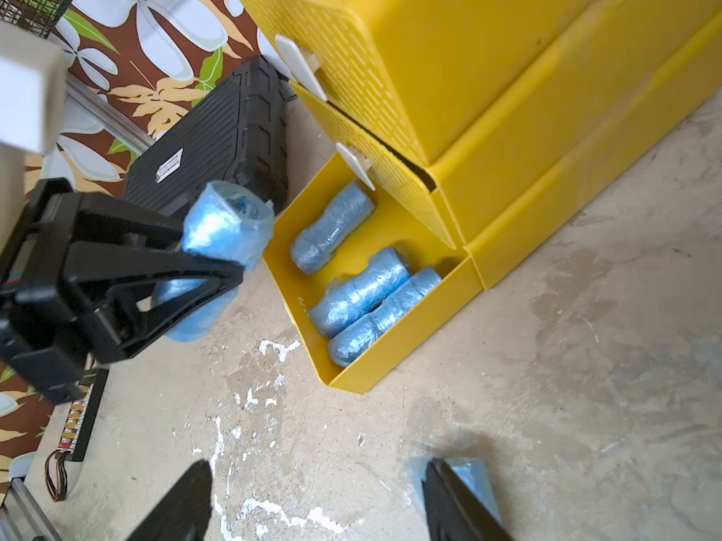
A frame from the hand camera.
Question: how much do we shift the wrist sideways to center the fingers on the yellow drawer @ (420,64)
1: 35 millimeters left
2: 35 millimeters right
Answer: 2

Question: you're the gripper. is the blue roll @ (315,244) less than 600 millimeters from your fingertips?
1: Yes
2: No
Answer: 1

Question: Approach-axis distance from fingertips to the yellow drawer @ (420,64), please.
1: 18 millimeters
2: 9 millimeters
3: 73 millimeters
4: 36 millimeters
Answer: 3

Question: To line the tool tip up with the yellow drawer @ (420,64), do you move up or down in the image?
1: down
2: up
Answer: 2

